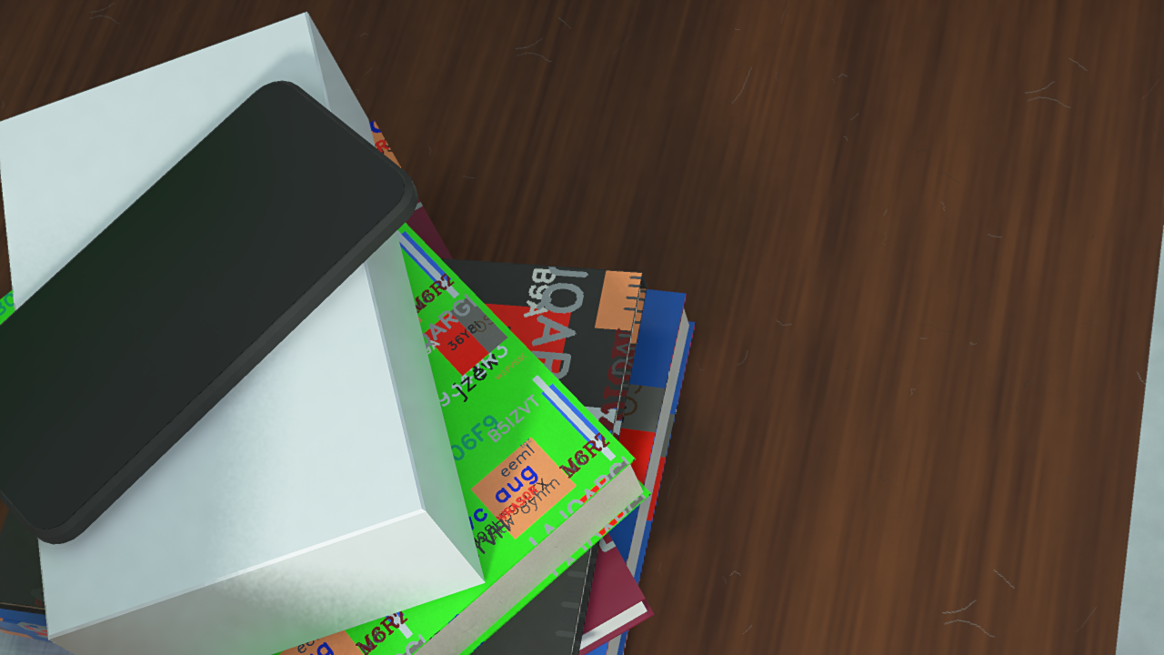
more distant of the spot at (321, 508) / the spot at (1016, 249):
spot at (1016, 249)
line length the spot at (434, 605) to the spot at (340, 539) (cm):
6.3
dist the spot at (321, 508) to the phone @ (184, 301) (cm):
7.7
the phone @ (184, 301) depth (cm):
45.5
